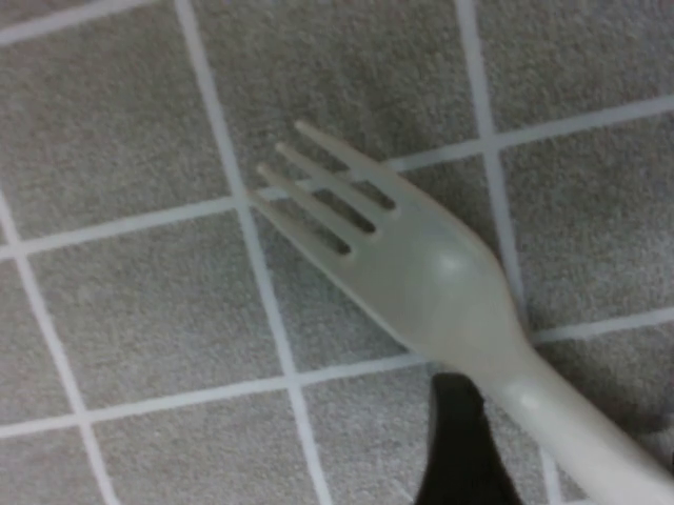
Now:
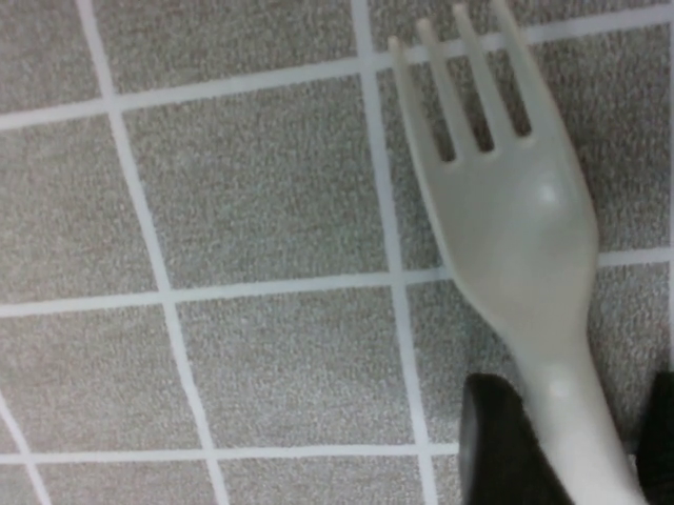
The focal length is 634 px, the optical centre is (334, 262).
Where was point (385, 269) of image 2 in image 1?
[281, 374]
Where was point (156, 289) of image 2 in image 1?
[72, 412]
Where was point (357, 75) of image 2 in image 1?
[233, 210]
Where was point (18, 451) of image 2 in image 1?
out of view
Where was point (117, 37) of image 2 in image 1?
[17, 192]
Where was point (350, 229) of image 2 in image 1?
[245, 341]
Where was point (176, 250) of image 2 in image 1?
[87, 375]
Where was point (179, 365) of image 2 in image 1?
[100, 482]
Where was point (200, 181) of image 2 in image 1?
[104, 310]
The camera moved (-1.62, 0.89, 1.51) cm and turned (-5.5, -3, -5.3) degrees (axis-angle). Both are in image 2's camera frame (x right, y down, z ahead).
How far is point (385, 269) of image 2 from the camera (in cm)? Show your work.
In image 1: (281, 374)
Lens distortion: small
Without the rotation = (281, 374) rotated by (5.5, 3, 5.3) degrees = (308, 308)
Parallax in x = 308 − 385 = -77 px
Pixels from centre = 308 − 334 = -26 px
Depth = (focal length × move right − pixels from centre × move ahead) / parallax = (634 × (-1.62) − (-26) × 1.51) / (-77) = (-1027.08 − (-39.26)) / (-77) = -987.82 / (-77) = 12.8 cm
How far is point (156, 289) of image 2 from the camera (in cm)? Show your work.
In image 1: (72, 412)
Lens distortion: small
Without the rotation = (72, 412) rotated by (5.5, 3, 5.3) degrees = (104, 324)
Parallax in x = 104 − 156 = -52 px
Pixels from centre = 104 − 334 = -230 px
Depth = (focal length × move right − pixels from centre × move ahead) / parallax = (634 × (-1.62) − (-230) × 1.51) / (-52) = (-1027.08 − (-347.3)) / (-52) = -679.78 / (-52) = 13.1 cm
